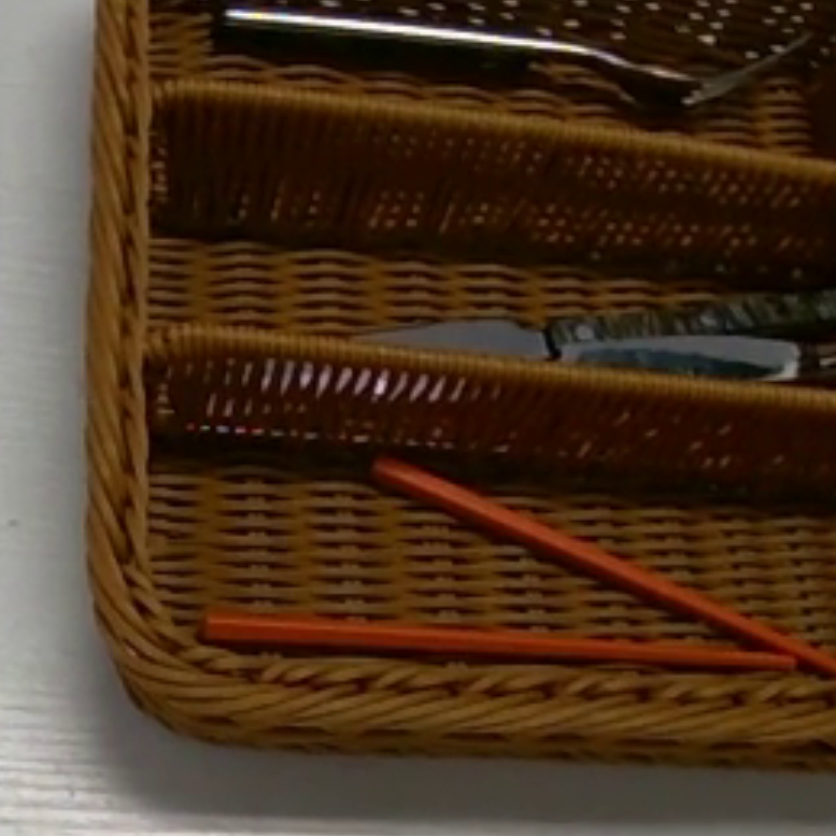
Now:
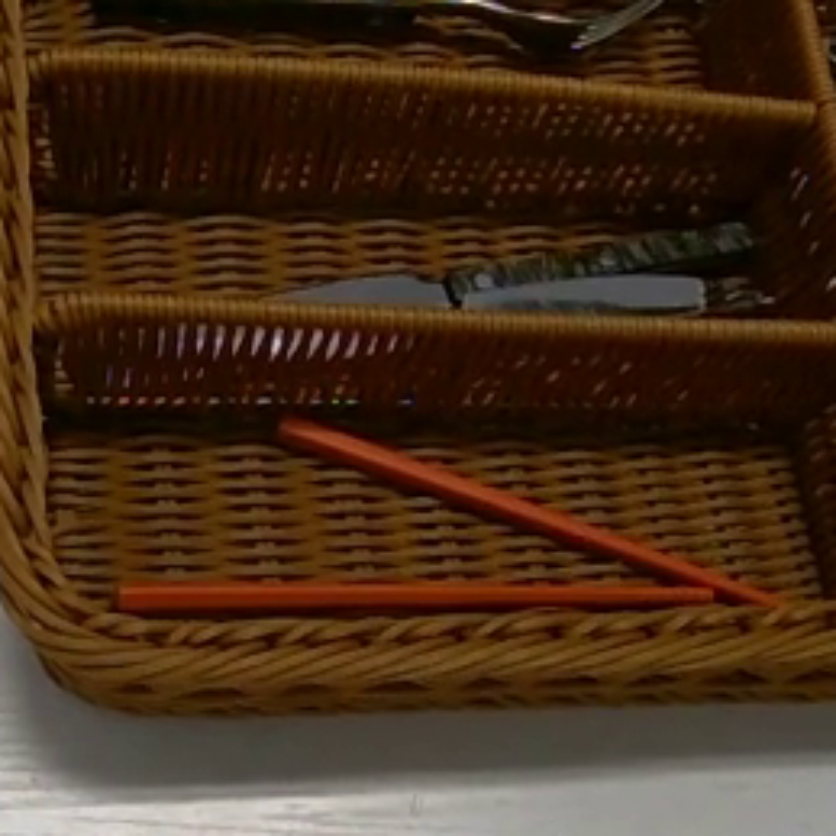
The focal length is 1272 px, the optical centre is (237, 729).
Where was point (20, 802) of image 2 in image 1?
[95, 823]
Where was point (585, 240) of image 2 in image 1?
[687, 298]
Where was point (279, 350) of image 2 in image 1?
[382, 390]
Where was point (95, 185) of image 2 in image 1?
[204, 212]
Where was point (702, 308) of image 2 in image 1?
[797, 373]
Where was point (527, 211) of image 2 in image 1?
[631, 265]
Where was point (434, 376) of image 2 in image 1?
[532, 426]
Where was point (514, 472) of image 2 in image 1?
[602, 526]
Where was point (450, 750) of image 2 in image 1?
[522, 800]
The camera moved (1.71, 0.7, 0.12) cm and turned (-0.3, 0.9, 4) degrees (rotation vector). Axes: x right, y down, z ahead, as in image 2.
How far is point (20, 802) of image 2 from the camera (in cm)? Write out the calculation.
In image 1: (95, 823)
Lens distortion: small
Corrected for the turn = (95, 823) rotated by (0.3, -0.9, -4) degrees = (81, 827)
Shift in x = 81 - 20 = 61 px
Pixels from centre = 81 - 237 = -156 px
Depth = (focal length × move right - pixels from centre × move ahead) / shift = (1272 × 1.71 - (-156) × 0.12) / 61 = (2175.12 - (-18.72)) / 61 = 2193.84 / 61 = 36.0 cm
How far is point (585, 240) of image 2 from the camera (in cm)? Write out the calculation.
In image 1: (687, 298)
Lens distortion: small
Corrected for the turn = (687, 298) rotated by (0.3, -0.9, -4) degrees = (634, 263)
Shift in x = 634 - 585 = 49 px
Pixels from centre = 634 - 237 = 397 px
Depth = (focal length × move right - pixels from centre × move ahead) / shift = (1272 × 1.71 - 397 × 0.12) / 49 = (2175.12 - 47.64) / 49 = 2127.48 / 49 = 43.4 cm
